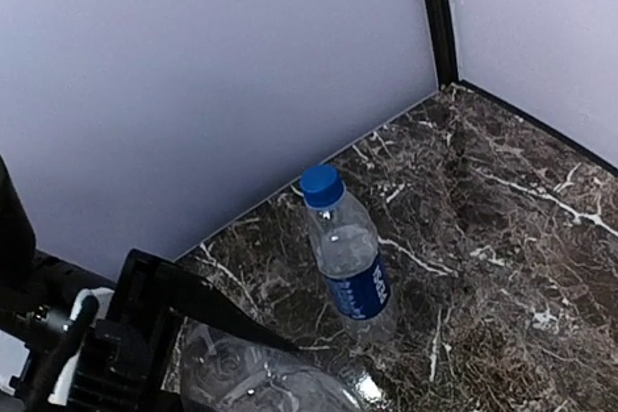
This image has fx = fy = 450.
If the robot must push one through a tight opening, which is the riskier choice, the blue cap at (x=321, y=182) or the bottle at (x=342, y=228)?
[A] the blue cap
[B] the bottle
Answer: B
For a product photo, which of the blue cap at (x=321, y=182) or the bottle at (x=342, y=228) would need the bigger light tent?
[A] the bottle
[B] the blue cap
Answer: A
